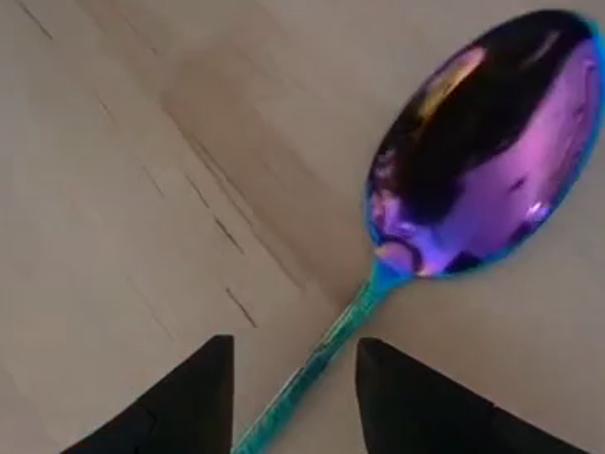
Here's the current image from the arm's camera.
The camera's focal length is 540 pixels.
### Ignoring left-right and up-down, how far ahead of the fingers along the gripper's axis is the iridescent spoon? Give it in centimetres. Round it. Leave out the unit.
2

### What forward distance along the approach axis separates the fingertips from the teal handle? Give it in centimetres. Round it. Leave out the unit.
3

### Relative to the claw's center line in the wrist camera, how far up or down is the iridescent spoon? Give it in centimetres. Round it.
4 up

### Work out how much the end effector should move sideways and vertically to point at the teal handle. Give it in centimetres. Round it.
2 to the right and 1 up

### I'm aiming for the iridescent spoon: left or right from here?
right

